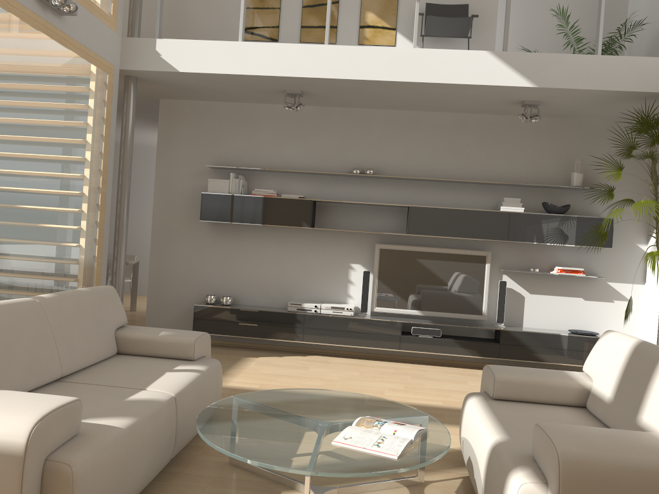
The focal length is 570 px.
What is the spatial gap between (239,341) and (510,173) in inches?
136

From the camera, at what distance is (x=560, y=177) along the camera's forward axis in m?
6.03

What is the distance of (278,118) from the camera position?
6.30 m

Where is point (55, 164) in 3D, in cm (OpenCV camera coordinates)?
(-211, -63, 441)

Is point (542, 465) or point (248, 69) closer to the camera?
point (542, 465)

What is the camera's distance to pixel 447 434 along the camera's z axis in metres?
2.68

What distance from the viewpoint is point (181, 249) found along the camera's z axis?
21.0ft

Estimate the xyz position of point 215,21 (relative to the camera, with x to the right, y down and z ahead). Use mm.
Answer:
(-1265, -2513, 6358)

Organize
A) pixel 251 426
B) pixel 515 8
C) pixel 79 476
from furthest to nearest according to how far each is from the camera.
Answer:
1. pixel 515 8
2. pixel 251 426
3. pixel 79 476

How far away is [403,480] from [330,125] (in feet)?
13.7

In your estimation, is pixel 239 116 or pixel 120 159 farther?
pixel 239 116

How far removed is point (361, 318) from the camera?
5929mm

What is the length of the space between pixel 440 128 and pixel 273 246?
2222mm

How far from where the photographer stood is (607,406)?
2802mm

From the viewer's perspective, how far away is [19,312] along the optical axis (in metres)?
2.76

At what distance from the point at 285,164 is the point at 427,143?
5.13 ft

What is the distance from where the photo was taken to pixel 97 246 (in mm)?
5142

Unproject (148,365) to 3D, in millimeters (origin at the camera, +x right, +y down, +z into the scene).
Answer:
(-1079, 703, 3399)

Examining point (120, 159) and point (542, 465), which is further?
point (120, 159)

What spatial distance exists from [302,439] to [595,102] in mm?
4453

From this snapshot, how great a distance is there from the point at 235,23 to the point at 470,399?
16.2 ft

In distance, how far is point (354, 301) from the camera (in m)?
6.23

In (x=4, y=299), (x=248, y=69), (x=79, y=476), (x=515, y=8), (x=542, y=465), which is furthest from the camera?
(x=515, y=8)
